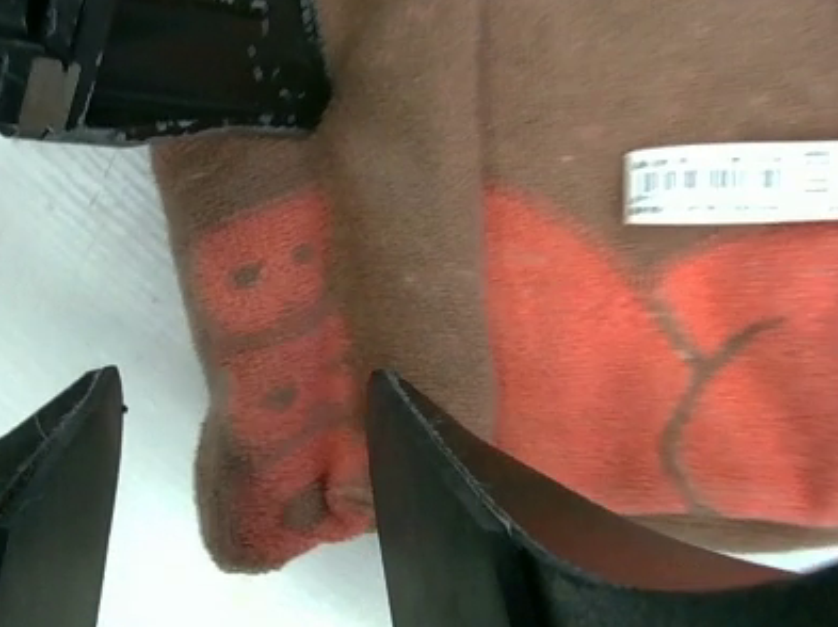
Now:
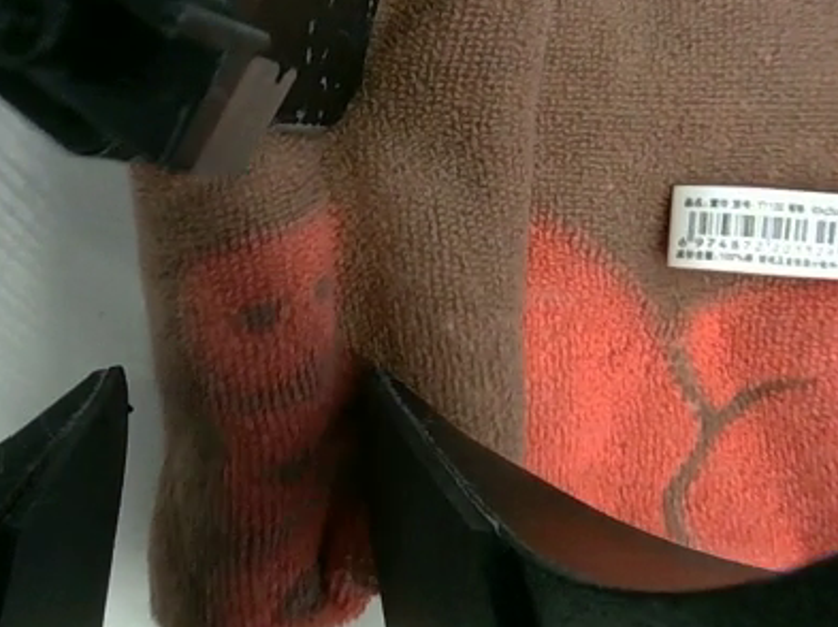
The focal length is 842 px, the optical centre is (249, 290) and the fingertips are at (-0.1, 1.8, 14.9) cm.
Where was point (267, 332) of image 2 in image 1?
[250, 288]
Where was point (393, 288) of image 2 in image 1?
[363, 253]
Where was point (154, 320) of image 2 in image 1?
[182, 287]
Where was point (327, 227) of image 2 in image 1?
[311, 207]
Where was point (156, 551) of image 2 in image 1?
[194, 469]
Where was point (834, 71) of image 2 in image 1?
[770, 35]
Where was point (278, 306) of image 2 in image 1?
[258, 267]
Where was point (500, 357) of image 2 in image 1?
[453, 302]
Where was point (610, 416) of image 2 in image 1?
[598, 365]
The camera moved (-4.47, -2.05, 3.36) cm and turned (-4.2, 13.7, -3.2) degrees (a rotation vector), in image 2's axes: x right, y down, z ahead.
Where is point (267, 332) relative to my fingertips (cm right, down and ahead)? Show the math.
In image 1: (250, 288)
Lens distortion: small
Without the rotation = (250, 288) rotated by (4.2, -13.7, 3.2) degrees = (46, 219)
Parallax in x = 46 - 267 = -221 px
Pixels from centre = 46 - 249 = -203 px
Depth = (focal length · move right - pixels from centre · move ahead) / parallax = (842 · (-4.47) - (-203) · 3.36) / (-221) = (-3763.74 - (-682.08)) / (-221) = -3081.66 / (-221) = 13.9 cm
Right of the camera = (x - centre x) · depth / focal length = (267 - 249) · 13.9 / 842 = 0.3 cm
Down from the camera = (y - centre y) · depth / focal length = (332 - 290) · 13.9 / 842 = 0.7 cm
Offset = (right, down, depth) - fingertips = (0.3, 0.7, 13.9) - (-0.1, 1.8, 14.9) = (0.4, -1.1, -1.0) cm
Between the fingers? maybe
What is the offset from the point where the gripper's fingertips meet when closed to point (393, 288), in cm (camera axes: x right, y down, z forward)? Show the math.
In image 1: (363, 253)
Lens distortion: small
Without the rotation = (363, 253) rotated by (4.2, -13.7, 3.2) degrees = (164, 192)
Parallax in x = 164 - 393 = -229 px
Pixels from centre = 164 - 249 = -85 px
Depth = (focal length · move right - pixels from centre · move ahead) / parallax = (842 · (-4.47) - (-85) · 3.36) / (-229) = (-3763.74 - (-285.6)) / (-229) = -3478.14 / (-229) = 15.2 cm
Right of the camera = (x - centre x) · depth / focal length = (393 - 249) · 15.2 / 842 = 2.6 cm
Down from the camera = (y - centre y) · depth / focal length = (288 - 290) · 15.2 / 842 = 0.0 cm
Offset = (right, down, depth) - fingertips = (2.6, 0.0, 15.2) - (-0.1, 1.8, 14.9) = (2.7, -1.8, 0.3) cm
Between the fingers? no
